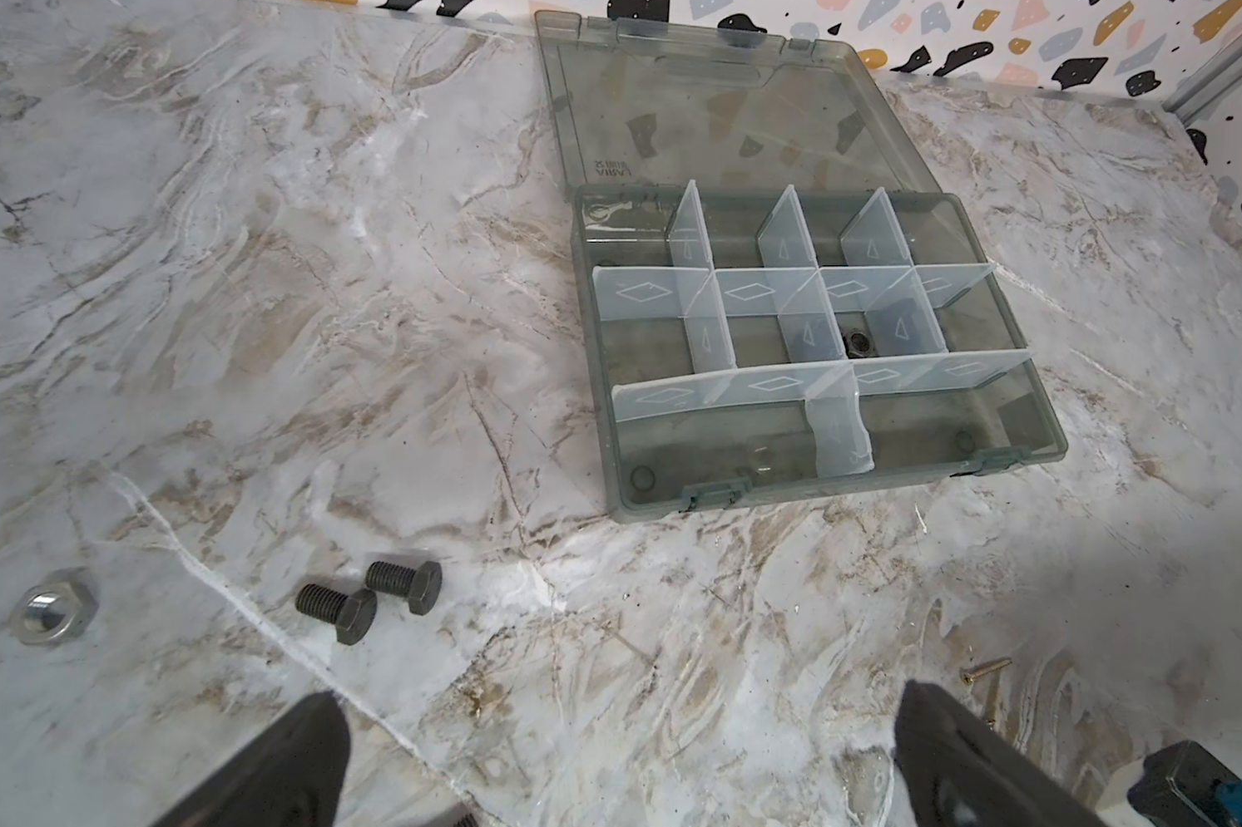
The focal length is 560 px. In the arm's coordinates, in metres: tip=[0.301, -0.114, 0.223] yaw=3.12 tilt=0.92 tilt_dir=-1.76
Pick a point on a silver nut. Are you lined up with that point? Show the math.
Silver nut: pixel (53, 604)
Where the gripper would land if lowered vertically: (531, 701)
Offset right in the picture: about -0.220 m
Offset up in the picture: about 0.040 m
Picture right, in the arm's axes = (cos(yaw), sin(yaw)) = (cos(3.12), sin(3.12)) = (-1.000, 0.022)
Picture up, in the arm's axes = (-sin(yaw), cos(yaw)) = (-0.022, -1.000)
Move = offset right * picture right + offset up * picture up = -0.220 * (-1.000, 0.022) + 0.040 * (-0.022, -1.000) = (0.219, -0.045) m
Target = tip + move = (0.301, -0.114) + (0.219, -0.045) = (0.520, -0.159) m
Length of the move = sqrt(0.219^2 + (-0.045)^2) = 0.224 m
Lined up (within 0.02 m)? 0.224 >= 0.02, so no
